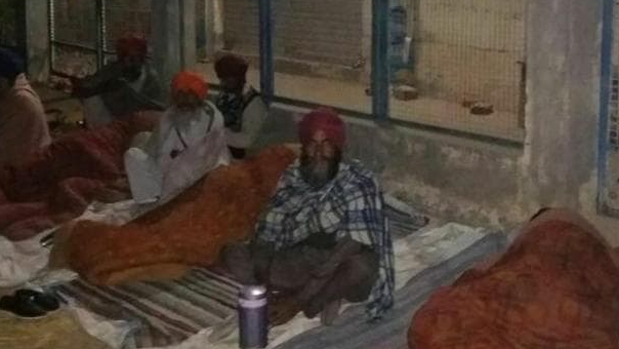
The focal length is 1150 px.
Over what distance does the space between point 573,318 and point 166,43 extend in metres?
5.68

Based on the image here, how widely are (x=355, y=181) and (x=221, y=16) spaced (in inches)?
177

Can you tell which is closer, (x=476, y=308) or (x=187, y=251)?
(x=476, y=308)

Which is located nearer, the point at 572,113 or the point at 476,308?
the point at 476,308

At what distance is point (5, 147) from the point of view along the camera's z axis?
7967 millimetres

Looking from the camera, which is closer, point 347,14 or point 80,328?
point 80,328

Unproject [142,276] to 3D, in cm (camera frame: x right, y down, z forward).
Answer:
(-87, 53, 599)

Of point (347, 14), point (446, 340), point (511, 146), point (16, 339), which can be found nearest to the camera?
point (446, 340)

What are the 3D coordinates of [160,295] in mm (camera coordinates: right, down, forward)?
(-755, 610, 5799)

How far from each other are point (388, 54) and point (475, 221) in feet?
4.32

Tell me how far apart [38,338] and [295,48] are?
3604 millimetres

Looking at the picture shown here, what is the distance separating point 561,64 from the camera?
5.98m

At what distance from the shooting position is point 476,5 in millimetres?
6705

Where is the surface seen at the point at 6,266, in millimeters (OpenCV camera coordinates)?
(-1617, 490, 6111)

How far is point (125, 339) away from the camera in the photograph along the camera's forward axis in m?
5.25

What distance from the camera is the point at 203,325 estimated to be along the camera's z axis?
5386 millimetres

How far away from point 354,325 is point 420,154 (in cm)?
187

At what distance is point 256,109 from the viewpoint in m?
7.96

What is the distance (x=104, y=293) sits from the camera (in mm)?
5856

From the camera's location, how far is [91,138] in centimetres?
783

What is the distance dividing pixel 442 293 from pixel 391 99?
8.66 ft

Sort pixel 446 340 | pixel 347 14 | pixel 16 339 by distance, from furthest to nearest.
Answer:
pixel 347 14 → pixel 16 339 → pixel 446 340

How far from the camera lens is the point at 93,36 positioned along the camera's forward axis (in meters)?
11.5
